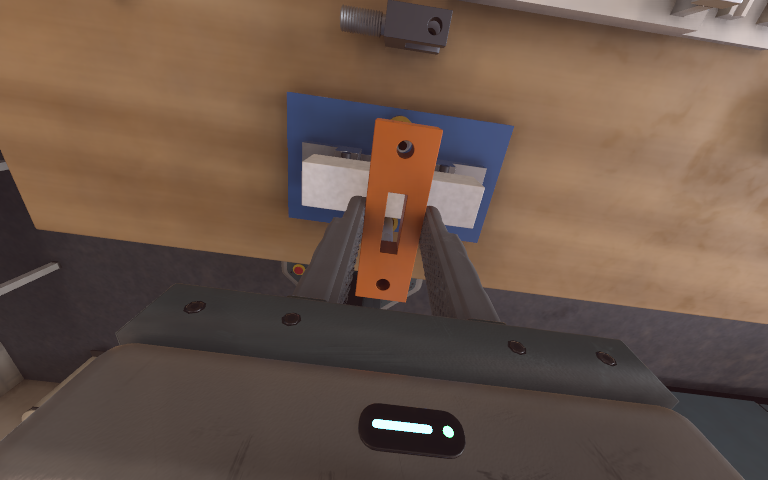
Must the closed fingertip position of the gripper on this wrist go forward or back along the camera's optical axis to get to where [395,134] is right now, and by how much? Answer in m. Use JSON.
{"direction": "back", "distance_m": 0.042}

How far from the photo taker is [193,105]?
0.317 m

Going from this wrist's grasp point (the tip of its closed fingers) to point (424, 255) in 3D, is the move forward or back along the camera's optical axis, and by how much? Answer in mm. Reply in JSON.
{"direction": "back", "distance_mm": 35}

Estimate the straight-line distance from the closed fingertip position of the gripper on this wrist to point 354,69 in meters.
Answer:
0.189

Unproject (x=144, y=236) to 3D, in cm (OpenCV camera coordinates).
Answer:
(-33.3, -0.5, 39.2)

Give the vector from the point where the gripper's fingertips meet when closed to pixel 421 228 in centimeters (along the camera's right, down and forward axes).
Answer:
(1.9, 1.0, -1.5)

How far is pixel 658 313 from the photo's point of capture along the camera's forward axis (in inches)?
56.66

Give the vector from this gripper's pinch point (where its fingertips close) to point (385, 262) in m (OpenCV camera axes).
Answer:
(-0.005, 0.034, -0.002)

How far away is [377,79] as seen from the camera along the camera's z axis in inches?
11.83

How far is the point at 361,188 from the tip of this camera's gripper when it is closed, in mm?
57

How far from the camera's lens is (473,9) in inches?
10.72

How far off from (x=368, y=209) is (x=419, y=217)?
35 mm

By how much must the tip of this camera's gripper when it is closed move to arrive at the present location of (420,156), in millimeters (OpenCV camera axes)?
(16, -33, -36)

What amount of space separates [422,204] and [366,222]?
3.9 cm

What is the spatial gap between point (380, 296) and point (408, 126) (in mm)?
124

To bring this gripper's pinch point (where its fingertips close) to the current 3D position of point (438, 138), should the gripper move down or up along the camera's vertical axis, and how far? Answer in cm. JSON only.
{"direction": "up", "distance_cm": 4.2}

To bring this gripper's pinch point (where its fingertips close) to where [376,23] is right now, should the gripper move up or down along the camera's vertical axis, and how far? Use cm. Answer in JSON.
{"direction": "up", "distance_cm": 17.6}

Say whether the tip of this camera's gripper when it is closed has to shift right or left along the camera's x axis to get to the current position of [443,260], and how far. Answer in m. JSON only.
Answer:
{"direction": "right", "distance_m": 0.022}

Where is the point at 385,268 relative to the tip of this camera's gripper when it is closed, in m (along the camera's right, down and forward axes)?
(-0.005, 0.038, 0.000)

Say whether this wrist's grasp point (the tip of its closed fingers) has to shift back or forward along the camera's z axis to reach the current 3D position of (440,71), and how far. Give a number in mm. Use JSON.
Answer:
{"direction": "forward", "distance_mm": 88}
